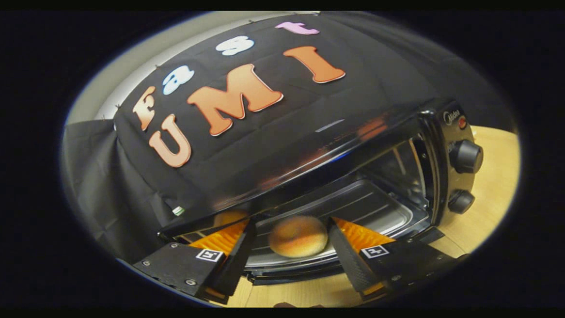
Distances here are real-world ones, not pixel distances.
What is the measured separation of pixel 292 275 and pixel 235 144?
632mm

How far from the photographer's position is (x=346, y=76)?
1.849 feet

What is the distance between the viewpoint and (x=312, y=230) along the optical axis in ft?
0.475

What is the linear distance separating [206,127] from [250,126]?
0.707 feet

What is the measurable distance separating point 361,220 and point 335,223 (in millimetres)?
58

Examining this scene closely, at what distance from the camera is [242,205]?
0.335 feet

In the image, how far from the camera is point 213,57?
1.898 ft

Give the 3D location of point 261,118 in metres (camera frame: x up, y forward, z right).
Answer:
(0.198, 0.644, -0.087)

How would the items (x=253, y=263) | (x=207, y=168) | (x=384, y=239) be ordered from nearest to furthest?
(x=384, y=239) < (x=253, y=263) < (x=207, y=168)

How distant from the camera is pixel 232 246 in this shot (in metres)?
0.092

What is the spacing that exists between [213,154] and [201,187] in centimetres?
23.7

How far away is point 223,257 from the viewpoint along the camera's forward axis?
0.237 ft

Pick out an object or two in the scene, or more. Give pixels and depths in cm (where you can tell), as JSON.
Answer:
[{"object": "pale grey wall", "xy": [134, 62]}, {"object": "light wooden table", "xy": [496, 179]}, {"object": "toaster oven", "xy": [411, 179]}, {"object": "black cloth", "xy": [275, 144], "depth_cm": 67.4}]

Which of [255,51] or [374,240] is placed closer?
[374,240]

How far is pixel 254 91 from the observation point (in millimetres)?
615

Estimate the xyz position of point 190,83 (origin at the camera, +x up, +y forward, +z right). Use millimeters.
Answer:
(440, 611, -468)

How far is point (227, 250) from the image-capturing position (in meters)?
0.086

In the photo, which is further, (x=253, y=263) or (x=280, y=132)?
(x=280, y=132)
